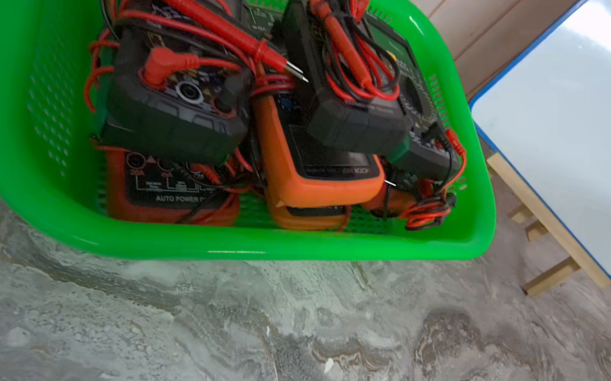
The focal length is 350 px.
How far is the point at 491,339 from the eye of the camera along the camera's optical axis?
0.40m

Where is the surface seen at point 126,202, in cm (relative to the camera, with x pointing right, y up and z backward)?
(-11.1, -0.8, -21.8)

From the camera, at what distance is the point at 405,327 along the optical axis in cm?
34.5

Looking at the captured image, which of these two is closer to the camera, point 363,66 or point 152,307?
point 363,66

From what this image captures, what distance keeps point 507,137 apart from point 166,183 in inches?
14.02

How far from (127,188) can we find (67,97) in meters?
0.06

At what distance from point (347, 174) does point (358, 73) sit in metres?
0.06

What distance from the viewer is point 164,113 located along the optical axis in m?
0.16

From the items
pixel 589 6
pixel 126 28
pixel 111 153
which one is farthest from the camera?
pixel 589 6

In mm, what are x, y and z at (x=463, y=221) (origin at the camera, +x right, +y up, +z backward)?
(144, -28, -320)

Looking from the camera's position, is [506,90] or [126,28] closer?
[126,28]

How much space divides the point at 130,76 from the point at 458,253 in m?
0.25

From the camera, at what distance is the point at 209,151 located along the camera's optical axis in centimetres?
18.7

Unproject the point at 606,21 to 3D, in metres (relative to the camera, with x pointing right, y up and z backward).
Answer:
(0.279, 0.145, -0.334)

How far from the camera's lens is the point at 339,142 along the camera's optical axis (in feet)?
0.68

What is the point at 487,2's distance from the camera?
435 mm

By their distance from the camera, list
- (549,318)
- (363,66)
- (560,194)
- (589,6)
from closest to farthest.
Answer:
1. (363,66)
2. (589,6)
3. (560,194)
4. (549,318)

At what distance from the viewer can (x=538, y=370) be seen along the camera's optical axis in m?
0.43

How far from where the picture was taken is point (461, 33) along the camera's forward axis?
46.7cm

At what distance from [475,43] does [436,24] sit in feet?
0.20

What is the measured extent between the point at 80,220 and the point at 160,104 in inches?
2.30

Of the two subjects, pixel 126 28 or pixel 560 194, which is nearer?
pixel 126 28

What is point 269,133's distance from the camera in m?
0.23
